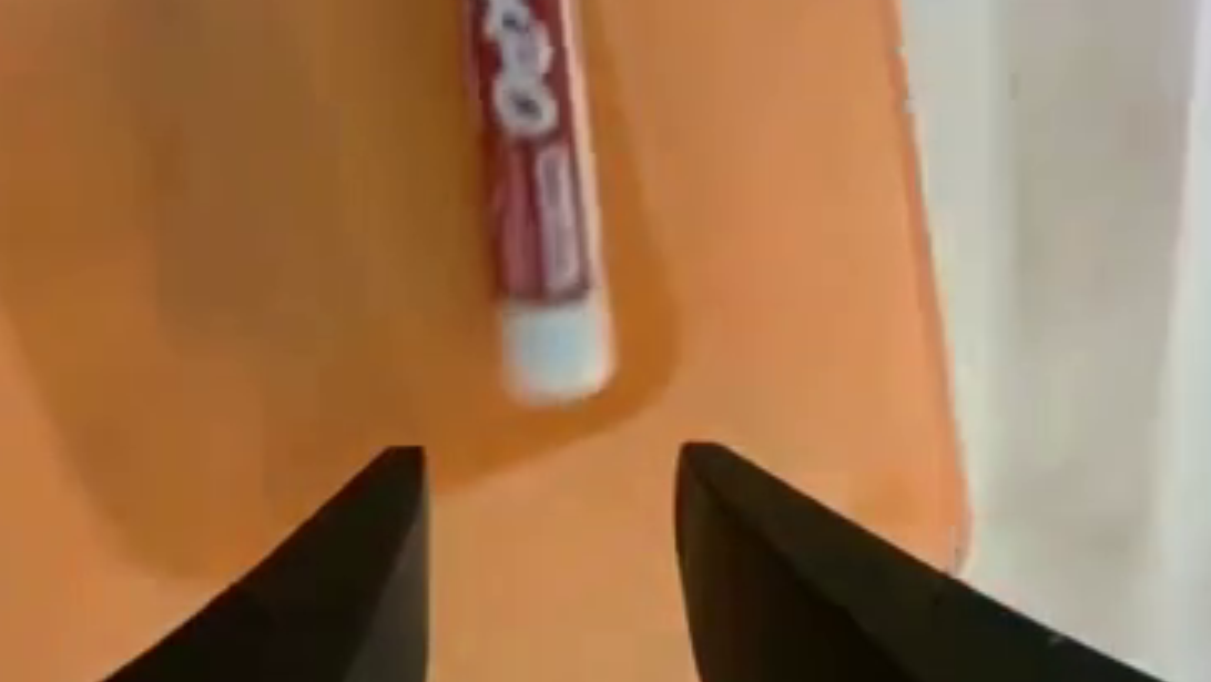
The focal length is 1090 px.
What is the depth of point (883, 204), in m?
0.20
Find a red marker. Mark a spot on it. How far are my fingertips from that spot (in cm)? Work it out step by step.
Where the fingertips would meet: at (573, 504), depth ≈ 10.9 cm
Red marker: at (510, 68), depth ≈ 15.7 cm
Forward = object depth − fingertip depth = 15.7 − 10.9 = 4.8 cm
Right of the fingertips ≈ -0.4 cm
Down from the fingertips ≈ -5.5 cm
Total distance = √(forward² + right² + down²) = √(4.8² + (-0.4)² + (-5.5)²) = 7.3 cm
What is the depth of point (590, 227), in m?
0.17
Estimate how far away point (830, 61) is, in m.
0.19
